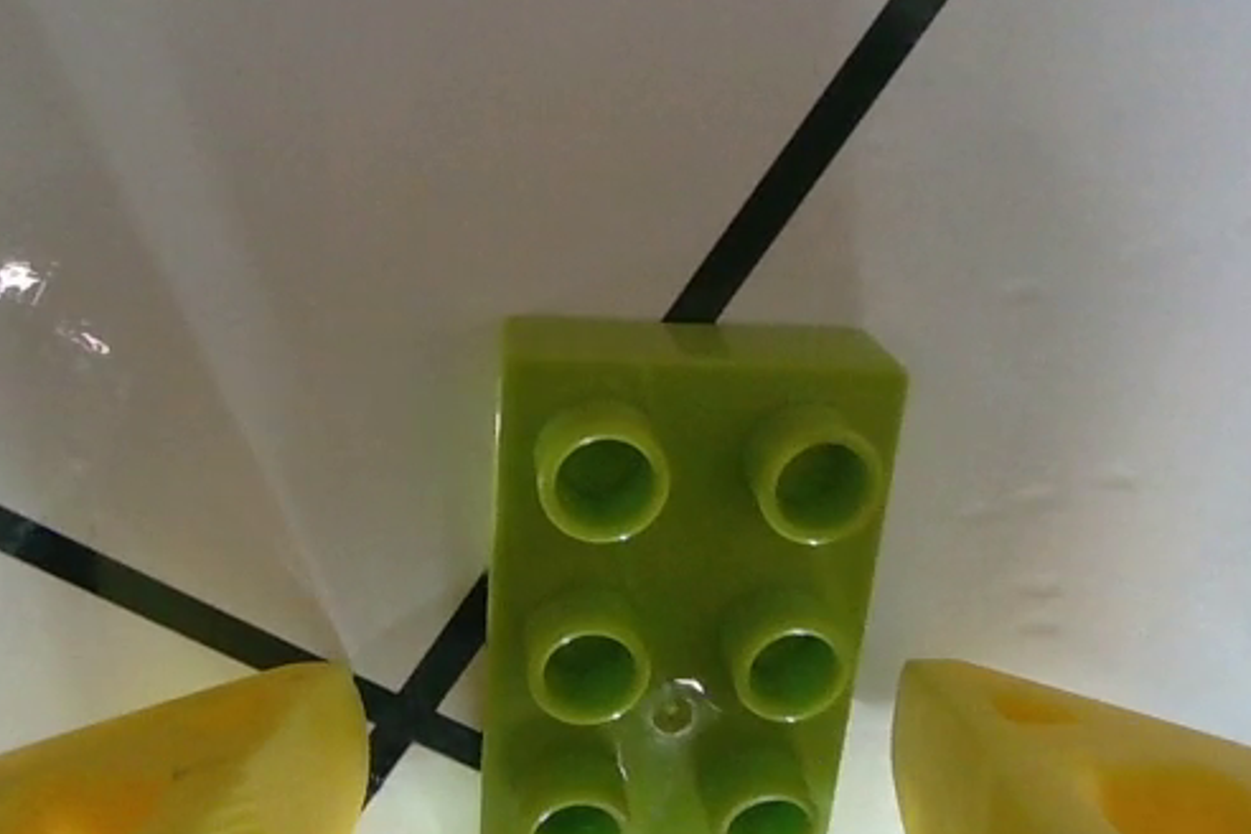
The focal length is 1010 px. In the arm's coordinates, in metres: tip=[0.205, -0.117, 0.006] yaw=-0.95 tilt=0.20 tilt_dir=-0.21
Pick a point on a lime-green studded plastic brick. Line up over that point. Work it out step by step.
Lime-green studded plastic brick: at (687, 614)
Spot straight below the gripper: (620, 705)
Gap right in the picture ≈ 0.003 m
Gap up in the picture ≈ 0.016 m
Picture right, in the arm's axes = (cos(yaw), sin(yaw)) = (cos(-0.95), sin(-0.95)) = (0.582, -0.813)
Picture up, in the arm's axes = (-sin(yaw), cos(yaw)) = (0.813, 0.582)
Move = gap right × picture right + gap up × picture up = 0.003 × (0.582, -0.813) + 0.016 × (0.813, 0.582) = (0.015, 0.007) m
New position = tip + move = (0.205, -0.117) + (0.015, 0.007) = (0.220, -0.110) m
Length of the move = √(0.015² + 0.007²) = 0.017 m
Lined up to begin with (within 0.02 m)? 0.017 < 0.02, so yes
